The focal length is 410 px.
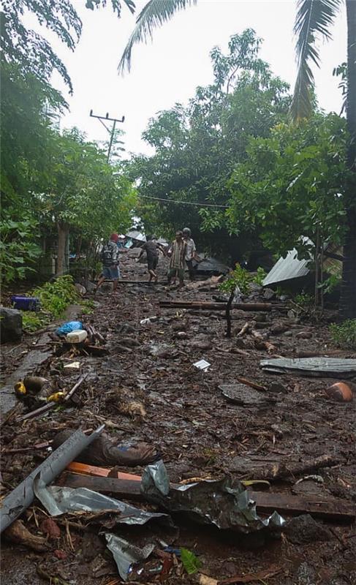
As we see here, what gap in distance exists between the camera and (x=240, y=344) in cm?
587

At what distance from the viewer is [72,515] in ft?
6.34

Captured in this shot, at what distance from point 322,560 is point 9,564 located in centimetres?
131

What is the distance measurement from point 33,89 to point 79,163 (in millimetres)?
8391

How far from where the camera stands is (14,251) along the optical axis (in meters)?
6.98

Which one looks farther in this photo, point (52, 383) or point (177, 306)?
point (177, 306)

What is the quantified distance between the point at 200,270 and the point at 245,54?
9581 millimetres

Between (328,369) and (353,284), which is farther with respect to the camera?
(353,284)

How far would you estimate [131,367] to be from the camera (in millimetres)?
4680

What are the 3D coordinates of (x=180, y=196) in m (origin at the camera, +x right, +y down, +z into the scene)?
(0.12, -4.08, 17.31)

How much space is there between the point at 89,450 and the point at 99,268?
1154 cm

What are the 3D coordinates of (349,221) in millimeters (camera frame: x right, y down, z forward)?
(2961, -1216, 7031)

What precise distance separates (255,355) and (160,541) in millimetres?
3789

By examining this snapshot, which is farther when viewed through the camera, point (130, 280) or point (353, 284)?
point (130, 280)

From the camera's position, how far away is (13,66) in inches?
79.8

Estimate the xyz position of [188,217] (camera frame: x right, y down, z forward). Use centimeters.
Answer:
(48, -326, 1777)

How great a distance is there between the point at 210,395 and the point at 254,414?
57 cm

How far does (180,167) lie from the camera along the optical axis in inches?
696

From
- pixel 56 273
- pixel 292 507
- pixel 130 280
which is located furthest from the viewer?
pixel 130 280

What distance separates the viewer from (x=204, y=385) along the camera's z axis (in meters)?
4.17

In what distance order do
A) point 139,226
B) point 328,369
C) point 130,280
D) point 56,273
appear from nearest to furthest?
1. point 328,369
2. point 56,273
3. point 130,280
4. point 139,226

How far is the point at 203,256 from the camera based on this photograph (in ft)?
65.3

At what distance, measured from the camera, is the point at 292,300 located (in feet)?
31.7
